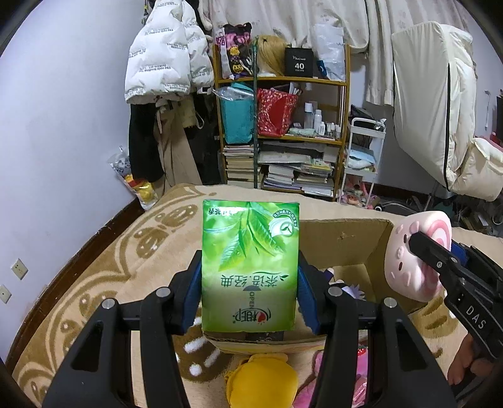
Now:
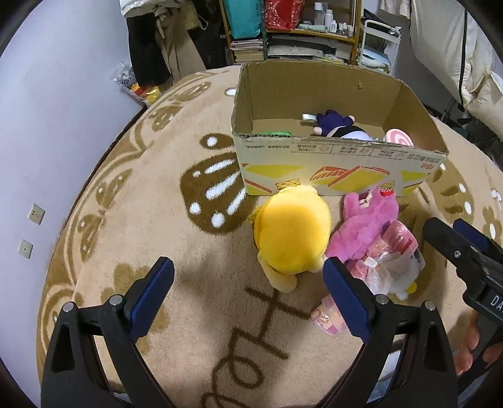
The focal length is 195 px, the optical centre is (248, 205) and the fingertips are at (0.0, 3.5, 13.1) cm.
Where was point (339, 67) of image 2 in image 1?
[323, 224]
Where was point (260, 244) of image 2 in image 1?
[231, 402]
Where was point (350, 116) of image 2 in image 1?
[329, 269]
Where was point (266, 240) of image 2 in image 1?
[236, 402]
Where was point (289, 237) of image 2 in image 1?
[257, 400]
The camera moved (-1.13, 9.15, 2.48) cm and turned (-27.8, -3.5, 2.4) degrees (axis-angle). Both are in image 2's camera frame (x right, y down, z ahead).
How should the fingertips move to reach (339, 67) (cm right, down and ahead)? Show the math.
Match in image 1: (323, 224)
Lens distortion: too large to triangulate
Estimated depth ~ 18.9 cm
Right of the camera ~ 12.0 cm
Down from the camera ~ -18.3 cm
From the fingertips = (right, down, depth) - fingertips = (12.0, -18.3, 18.9) - (0.0, 3.5, 13.1) = (12.0, -21.8, 5.8) cm
If I closed now, would that point be between the fingertips? no
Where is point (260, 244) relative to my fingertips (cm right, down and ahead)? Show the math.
Match in image 1: (231, 402)
Lens distortion: too large to triangulate
Estimated depth ~ 18.5 cm
Right of the camera = (x - centre x) * depth / focal length = (260 - 248) * 18.5 / 195 = 1.1 cm
Down from the camera = (y - centre y) * depth / focal length = (244 - 205) * 18.5 / 195 = 3.7 cm
From the fingertips = (right, down, depth) - fingertips = (1.1, 3.7, 18.5) - (0.0, 3.5, 13.1) = (1.1, 0.2, 5.4) cm
If I closed now, would that point be between the fingertips? no
